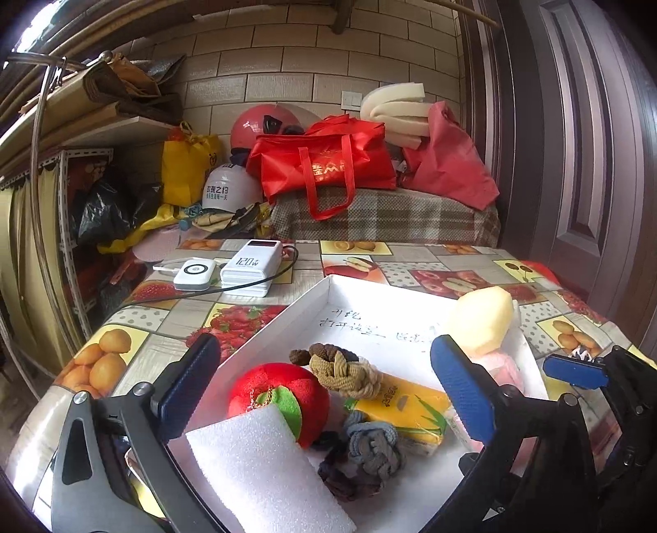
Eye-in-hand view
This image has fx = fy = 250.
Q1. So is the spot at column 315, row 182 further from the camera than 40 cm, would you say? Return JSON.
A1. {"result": true}

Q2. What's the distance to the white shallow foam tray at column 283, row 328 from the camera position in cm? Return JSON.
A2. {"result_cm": 23.6}

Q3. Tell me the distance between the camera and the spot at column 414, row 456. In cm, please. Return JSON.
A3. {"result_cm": 13.2}

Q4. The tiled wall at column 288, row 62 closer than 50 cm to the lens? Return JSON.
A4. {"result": false}

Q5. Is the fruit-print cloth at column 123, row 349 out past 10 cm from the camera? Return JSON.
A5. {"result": true}

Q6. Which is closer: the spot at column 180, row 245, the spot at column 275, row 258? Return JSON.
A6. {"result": "spot at column 275, row 258"}

